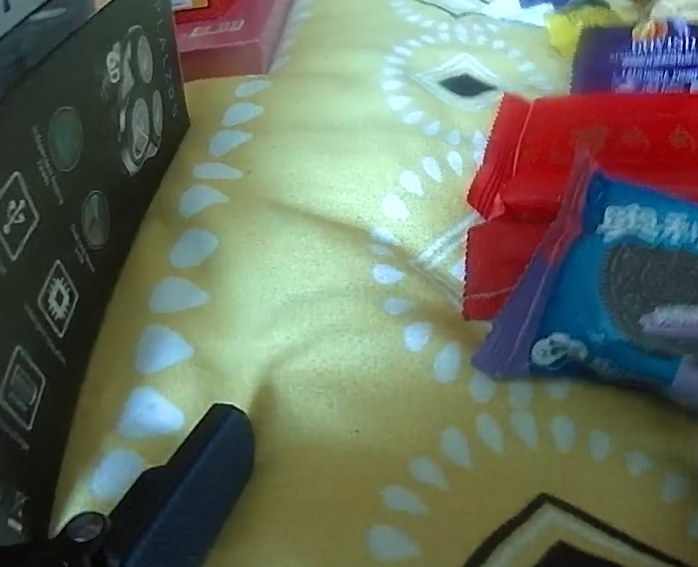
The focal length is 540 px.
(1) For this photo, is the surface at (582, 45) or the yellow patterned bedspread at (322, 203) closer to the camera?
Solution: The yellow patterned bedspread at (322, 203)
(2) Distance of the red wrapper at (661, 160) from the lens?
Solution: 5.3 inches
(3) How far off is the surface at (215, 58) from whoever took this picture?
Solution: 9.3 inches
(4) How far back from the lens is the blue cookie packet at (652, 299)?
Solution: 4.2 inches
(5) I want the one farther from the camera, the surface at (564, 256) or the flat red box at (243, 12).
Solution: The flat red box at (243, 12)
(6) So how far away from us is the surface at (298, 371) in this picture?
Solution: 5.2 inches
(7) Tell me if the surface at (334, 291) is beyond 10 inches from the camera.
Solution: No
